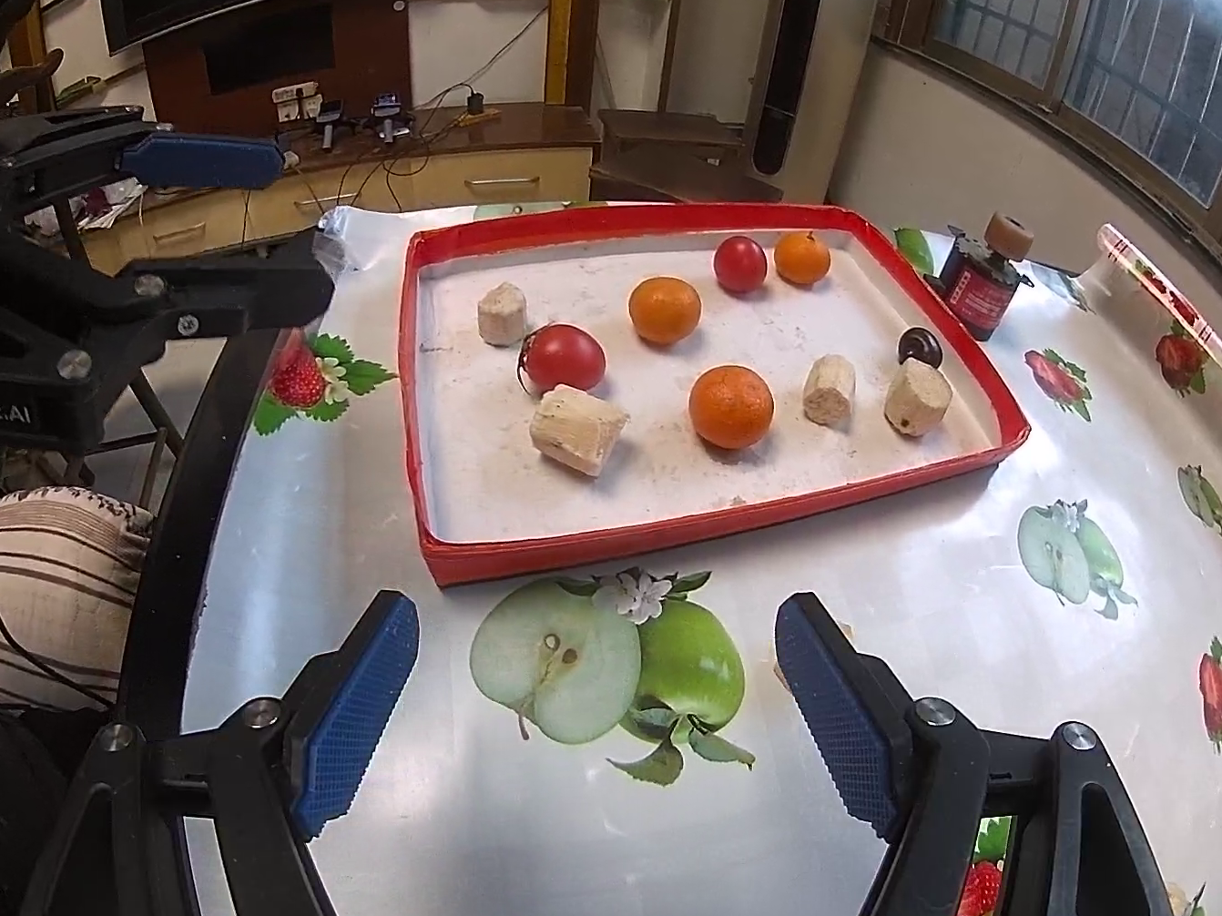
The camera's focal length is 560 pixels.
Input: Which way does the cork lid travel if it's shoved inward, toward the photo's middle, right or left?
Output: Left
Input: Which side of centre, right or left, is the only one the cork lid is present in?
Output: Right
